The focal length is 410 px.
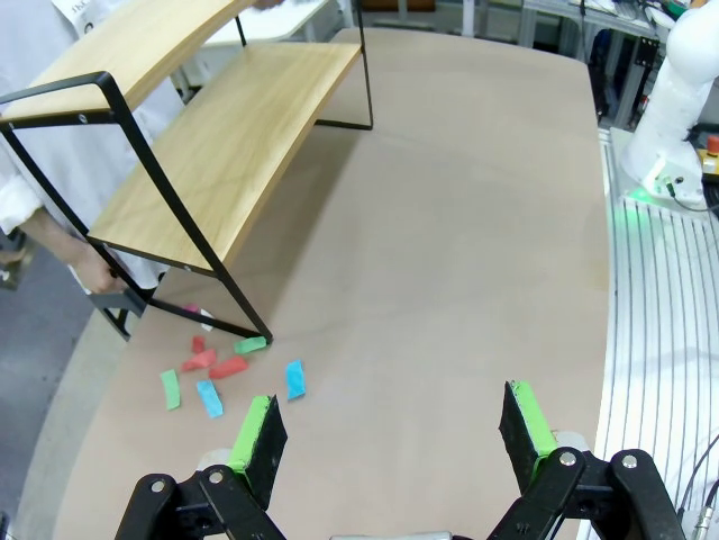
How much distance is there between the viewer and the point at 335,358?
0.46 metres

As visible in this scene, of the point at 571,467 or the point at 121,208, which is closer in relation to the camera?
the point at 571,467

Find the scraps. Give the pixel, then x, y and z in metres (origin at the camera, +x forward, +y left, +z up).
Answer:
(225, 369), at (0.465, 0.166, -0.112)

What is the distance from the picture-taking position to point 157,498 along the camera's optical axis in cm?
8.3

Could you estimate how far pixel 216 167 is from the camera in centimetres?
41.5

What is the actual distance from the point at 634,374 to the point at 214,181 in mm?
659

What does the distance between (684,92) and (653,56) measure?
1.28 m

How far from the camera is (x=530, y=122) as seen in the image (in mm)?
648

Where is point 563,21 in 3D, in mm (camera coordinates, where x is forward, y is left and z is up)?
(1847, -1168, 1486)

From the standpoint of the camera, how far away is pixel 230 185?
0.40 metres

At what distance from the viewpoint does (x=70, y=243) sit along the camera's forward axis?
569mm

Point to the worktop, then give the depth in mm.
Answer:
(449,281), 499 mm

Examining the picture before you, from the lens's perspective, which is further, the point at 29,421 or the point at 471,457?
the point at 29,421

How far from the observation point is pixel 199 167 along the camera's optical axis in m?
0.42

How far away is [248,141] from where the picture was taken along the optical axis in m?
0.43

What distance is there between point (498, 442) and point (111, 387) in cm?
48.7

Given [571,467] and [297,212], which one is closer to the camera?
[571,467]

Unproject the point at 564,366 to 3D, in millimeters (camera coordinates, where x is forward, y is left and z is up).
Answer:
(426, -233, -103)

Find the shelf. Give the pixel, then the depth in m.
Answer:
(215,135), 0.447 m

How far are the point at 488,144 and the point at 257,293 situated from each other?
16.86 inches
